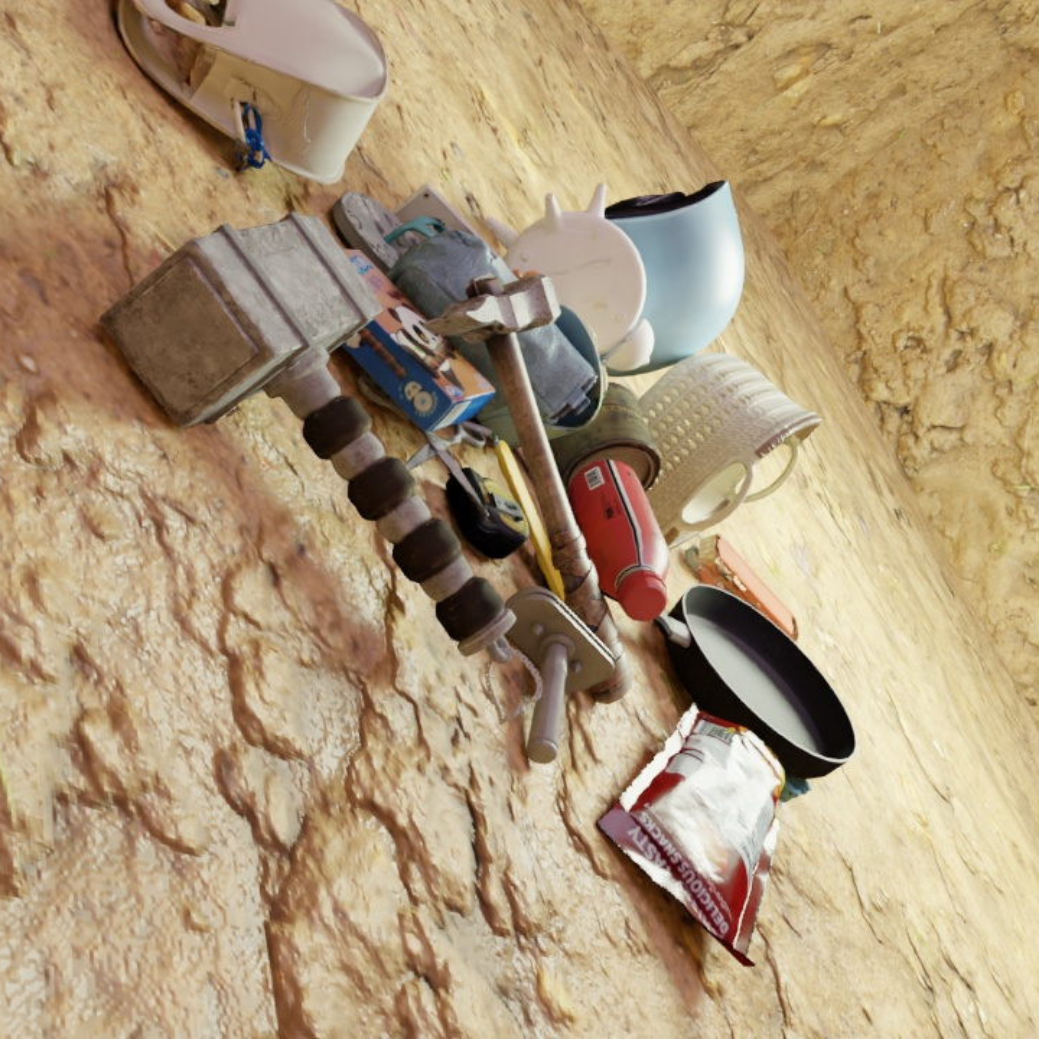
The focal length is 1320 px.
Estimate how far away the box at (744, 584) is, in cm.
139.1
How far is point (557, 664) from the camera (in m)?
0.850
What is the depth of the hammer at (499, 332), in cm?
94.1
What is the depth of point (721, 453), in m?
1.251
